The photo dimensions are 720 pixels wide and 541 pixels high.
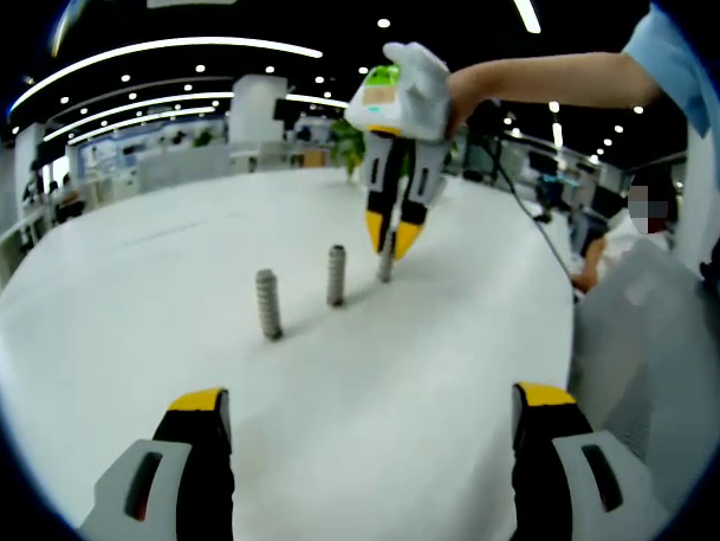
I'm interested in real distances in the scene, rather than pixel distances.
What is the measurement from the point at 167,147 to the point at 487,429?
5.704 metres

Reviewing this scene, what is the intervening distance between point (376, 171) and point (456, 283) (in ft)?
0.545

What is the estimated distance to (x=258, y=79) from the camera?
354.9 cm

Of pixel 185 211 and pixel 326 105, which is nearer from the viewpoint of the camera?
pixel 185 211

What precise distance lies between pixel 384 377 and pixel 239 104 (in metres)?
5.259

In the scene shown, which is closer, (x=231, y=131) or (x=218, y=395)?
(x=218, y=395)

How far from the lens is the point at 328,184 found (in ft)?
2.654

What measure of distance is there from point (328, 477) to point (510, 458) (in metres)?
0.111

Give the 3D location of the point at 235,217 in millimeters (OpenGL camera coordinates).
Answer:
(-245, 105, -445)

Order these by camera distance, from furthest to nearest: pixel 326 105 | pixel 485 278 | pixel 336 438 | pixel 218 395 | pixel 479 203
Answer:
pixel 326 105
pixel 479 203
pixel 485 278
pixel 336 438
pixel 218 395

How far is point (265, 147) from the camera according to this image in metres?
2.556

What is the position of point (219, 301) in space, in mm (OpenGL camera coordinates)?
(-139, -30, -219)

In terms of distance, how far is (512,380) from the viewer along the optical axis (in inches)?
6.38

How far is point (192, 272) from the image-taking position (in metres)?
0.256

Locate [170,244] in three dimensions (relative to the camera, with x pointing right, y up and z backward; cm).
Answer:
(-30.5, 4.3, -31.9)

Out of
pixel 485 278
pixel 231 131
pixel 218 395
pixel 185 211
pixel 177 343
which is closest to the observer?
pixel 218 395

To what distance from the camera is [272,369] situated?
16.0cm

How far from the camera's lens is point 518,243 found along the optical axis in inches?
19.06

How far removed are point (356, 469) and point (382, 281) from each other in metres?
0.204

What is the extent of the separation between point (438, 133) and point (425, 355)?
0.176 m

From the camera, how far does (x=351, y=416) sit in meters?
0.136

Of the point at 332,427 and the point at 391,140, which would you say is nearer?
the point at 332,427

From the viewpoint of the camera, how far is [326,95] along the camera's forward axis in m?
4.705
